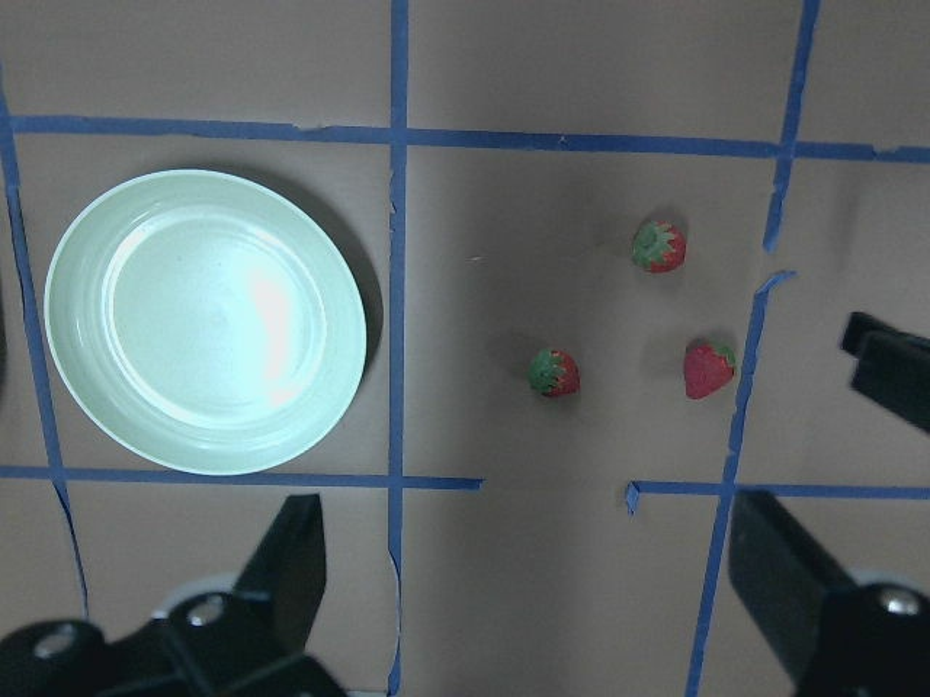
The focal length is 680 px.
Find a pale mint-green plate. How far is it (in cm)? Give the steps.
Pixel: (205, 320)
Edge pixels: (45, 322), (364, 322)
Span in the image = 364 - 45 = 319 px
Actual span ≈ 19.6 cm
Depth = focal length · actual span / span in the image = 680 · 19.6 / 319 = 41.8 cm
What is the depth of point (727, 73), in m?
0.402
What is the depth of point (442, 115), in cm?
40.6
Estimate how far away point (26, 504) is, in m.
0.483
